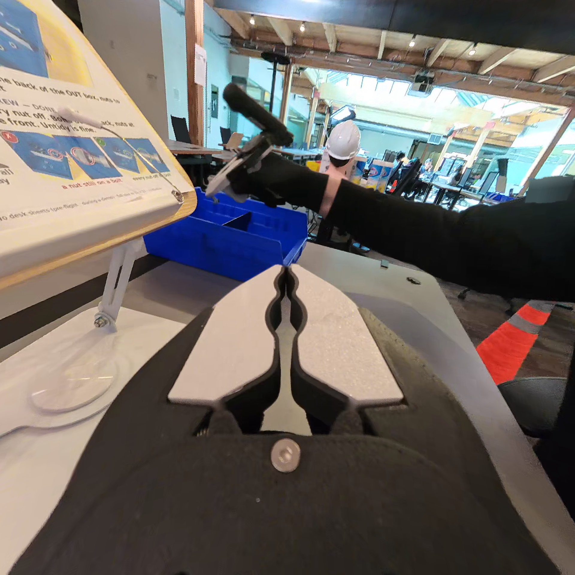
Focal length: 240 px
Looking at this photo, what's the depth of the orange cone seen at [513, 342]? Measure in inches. 46.0 in
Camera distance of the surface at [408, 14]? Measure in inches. 115.5 in
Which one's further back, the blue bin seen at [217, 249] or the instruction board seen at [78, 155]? the blue bin
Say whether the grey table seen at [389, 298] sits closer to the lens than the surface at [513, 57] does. yes
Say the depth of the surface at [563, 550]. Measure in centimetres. 19.2 cm
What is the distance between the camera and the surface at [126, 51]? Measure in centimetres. 464.5 cm
